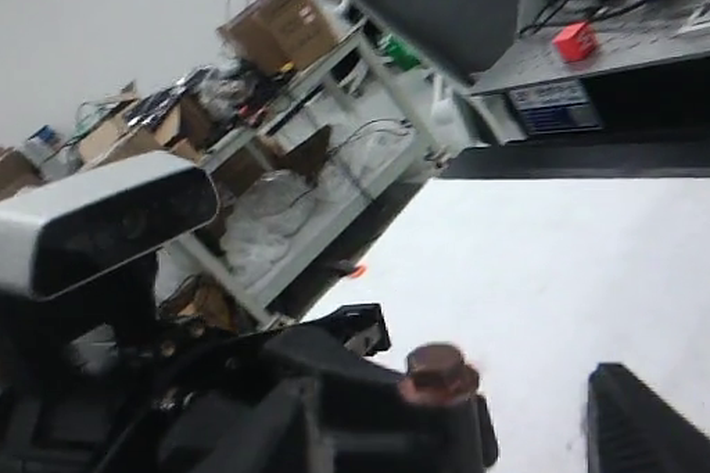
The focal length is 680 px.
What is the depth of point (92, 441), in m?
0.21
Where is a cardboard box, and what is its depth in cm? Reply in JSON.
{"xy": [282, 28], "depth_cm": 208.0}
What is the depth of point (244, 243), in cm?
232.0
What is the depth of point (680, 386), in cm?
42.8
